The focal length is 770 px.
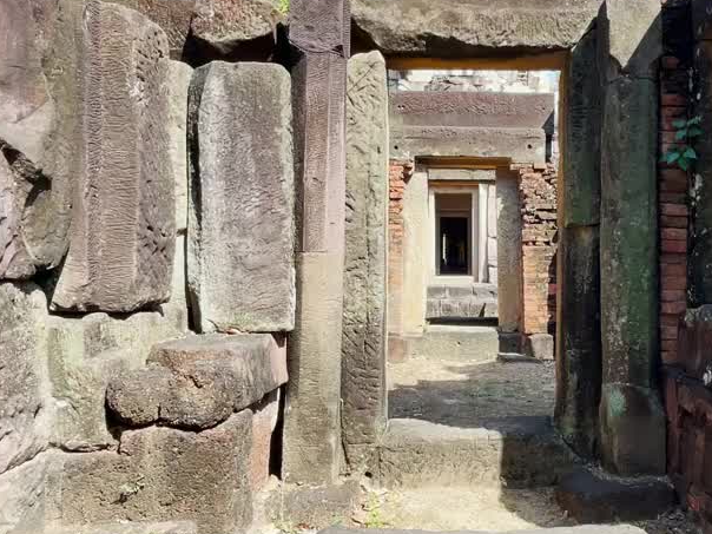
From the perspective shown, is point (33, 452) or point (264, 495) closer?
point (33, 452)

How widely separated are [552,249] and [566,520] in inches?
275

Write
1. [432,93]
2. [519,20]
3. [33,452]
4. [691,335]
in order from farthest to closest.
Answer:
[432,93], [519,20], [691,335], [33,452]

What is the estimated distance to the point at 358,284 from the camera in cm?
470

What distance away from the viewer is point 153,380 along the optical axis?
3468 millimetres

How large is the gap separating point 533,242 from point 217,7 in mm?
7498

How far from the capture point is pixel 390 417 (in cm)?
578

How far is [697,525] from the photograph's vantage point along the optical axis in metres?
3.70

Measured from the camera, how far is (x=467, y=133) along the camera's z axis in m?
11.0

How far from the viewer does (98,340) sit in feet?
11.1

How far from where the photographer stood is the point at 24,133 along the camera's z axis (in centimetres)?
257

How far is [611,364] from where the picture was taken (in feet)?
14.2

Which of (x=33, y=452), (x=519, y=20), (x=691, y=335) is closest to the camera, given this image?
(x=33, y=452)

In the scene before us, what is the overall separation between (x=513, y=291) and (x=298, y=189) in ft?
25.6

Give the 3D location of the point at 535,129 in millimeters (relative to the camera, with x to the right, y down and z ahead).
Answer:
(2641, -2020, 10904)

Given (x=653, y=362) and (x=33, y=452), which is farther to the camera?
(x=653, y=362)

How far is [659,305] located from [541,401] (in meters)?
3.01

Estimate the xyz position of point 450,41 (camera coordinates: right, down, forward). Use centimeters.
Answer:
(60, -140, 467)

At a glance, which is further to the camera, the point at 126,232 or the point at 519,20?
the point at 519,20

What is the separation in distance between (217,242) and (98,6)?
4.26 feet

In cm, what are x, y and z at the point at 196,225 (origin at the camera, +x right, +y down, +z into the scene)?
(-82, -22, 417)

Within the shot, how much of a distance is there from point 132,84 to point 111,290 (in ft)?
2.93

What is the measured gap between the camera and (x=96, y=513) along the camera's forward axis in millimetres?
3395
